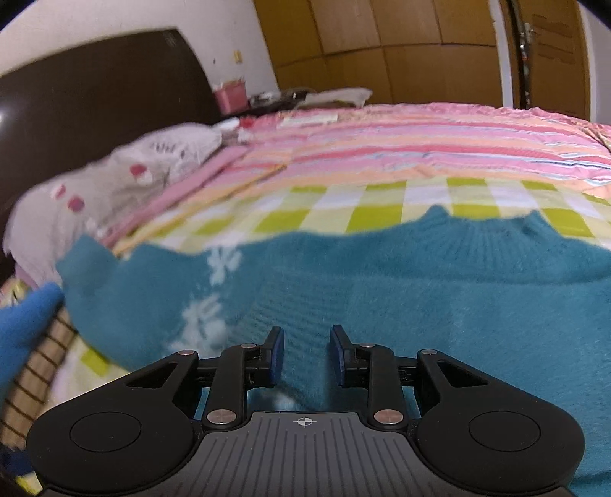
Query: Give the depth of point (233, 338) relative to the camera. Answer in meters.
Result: Along the camera's viewing axis, point (233, 338) is 0.178 m out.
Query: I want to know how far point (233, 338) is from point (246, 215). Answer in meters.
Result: The real-world distance between point (233, 338) and point (246, 215) is approximately 0.233 m.
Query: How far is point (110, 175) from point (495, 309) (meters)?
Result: Point (110, 175) and point (495, 309) sit about 0.618 m from each other.
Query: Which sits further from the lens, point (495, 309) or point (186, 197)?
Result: Looking at point (186, 197) and point (495, 309), the one further back is point (186, 197).
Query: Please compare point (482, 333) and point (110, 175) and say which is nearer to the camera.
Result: Looking at point (482, 333) and point (110, 175), the camera sits closer to point (482, 333).
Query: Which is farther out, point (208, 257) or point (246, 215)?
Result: Of point (208, 257) and point (246, 215), the one sitting further away is point (246, 215).
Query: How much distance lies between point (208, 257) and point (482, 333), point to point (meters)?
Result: The estimated distance from point (482, 333) to point (208, 257) is 0.251 m.
